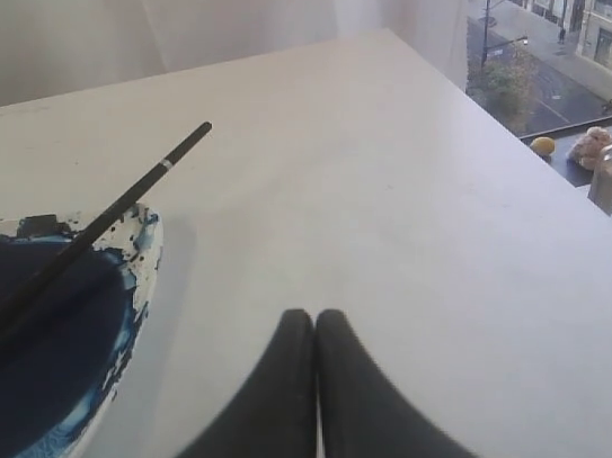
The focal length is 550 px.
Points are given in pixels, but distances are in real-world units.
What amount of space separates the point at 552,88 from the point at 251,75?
1.832m

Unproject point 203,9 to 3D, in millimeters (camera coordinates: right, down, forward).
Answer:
(-136, -291, 725)

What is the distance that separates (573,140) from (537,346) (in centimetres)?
169.9

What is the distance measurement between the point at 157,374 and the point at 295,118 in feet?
1.008

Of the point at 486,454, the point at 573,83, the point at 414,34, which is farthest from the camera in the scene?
the point at 573,83

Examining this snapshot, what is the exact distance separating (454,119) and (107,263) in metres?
0.323

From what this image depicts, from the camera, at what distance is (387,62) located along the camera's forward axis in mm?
629

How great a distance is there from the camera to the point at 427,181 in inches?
17.11

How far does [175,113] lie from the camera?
1.948 ft

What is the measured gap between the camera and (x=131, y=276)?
38.1 centimetres

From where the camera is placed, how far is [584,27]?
2.493 m

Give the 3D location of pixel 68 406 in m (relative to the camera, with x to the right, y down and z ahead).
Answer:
(-0.127, 0.095, 0.304)

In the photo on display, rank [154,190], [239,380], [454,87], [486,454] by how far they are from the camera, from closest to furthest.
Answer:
[486,454] < [239,380] < [154,190] < [454,87]

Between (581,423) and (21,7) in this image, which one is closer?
(581,423)

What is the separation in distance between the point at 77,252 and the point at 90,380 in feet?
0.349

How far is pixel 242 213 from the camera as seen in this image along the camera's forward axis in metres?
0.433

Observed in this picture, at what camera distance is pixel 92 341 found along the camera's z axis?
339mm

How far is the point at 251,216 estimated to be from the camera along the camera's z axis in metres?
0.427

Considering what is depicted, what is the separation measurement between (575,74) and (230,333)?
7.410 ft

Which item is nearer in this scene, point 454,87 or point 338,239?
point 338,239

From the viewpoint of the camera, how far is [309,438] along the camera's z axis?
9.5 cm

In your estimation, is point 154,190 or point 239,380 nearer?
point 239,380

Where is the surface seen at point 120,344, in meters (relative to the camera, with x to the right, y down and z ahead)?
(-0.110, 0.068, 0.332)
